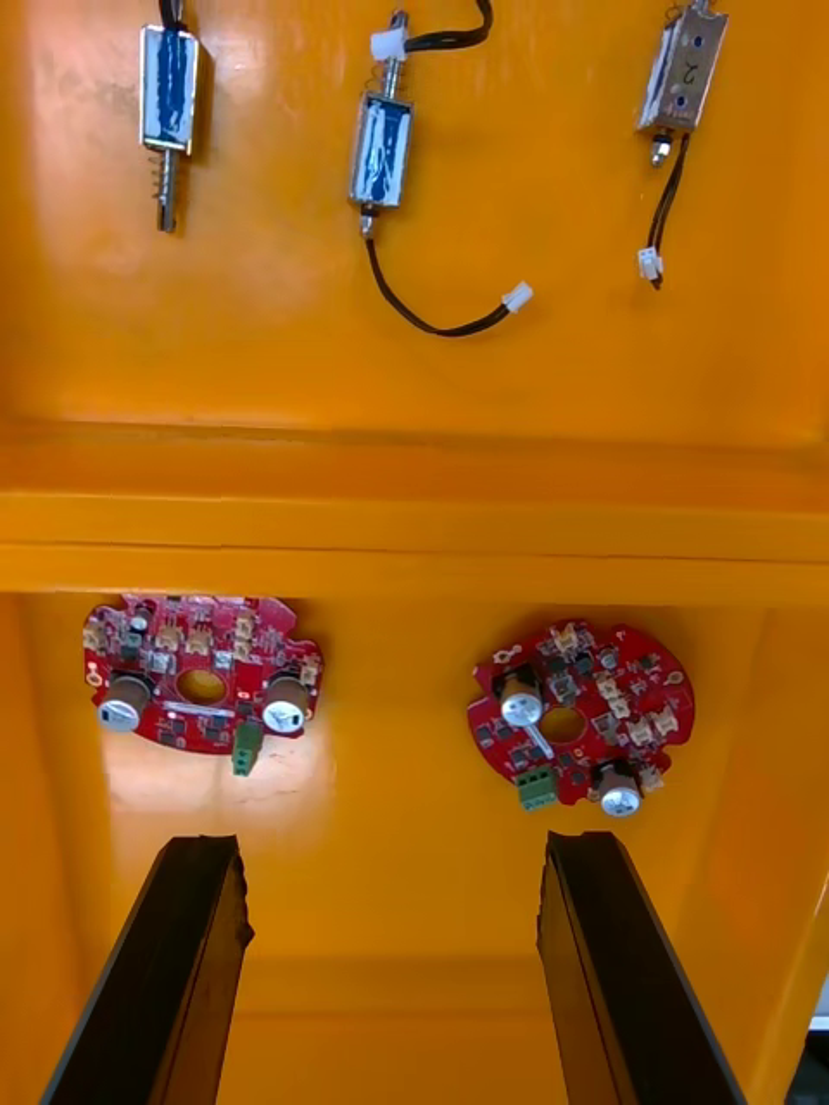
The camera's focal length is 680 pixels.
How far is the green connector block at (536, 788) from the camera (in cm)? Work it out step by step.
True span ~ 1.7 cm
Endpoints: (518, 795), (556, 782)
Span in pixels = sqrt((556 - 518)**2 + (795 - 782)**2) = 40 px
Depth = focal length * true span / span in pixels = 680 * 1.7 / 40 = 28.9 cm
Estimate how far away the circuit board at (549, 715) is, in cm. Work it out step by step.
True span ~ 9.0 cm
Endpoints: (471, 728), (691, 692)
Span in pixels = sqrt((691 - 471)**2 + (728 - 692)**2) = 223 px
Depth = focal length * true span / span in pixels = 680 * 9.0 / 223 = 27.4 cm
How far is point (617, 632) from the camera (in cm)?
26.3
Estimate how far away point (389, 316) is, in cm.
23.2
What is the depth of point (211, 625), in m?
0.254
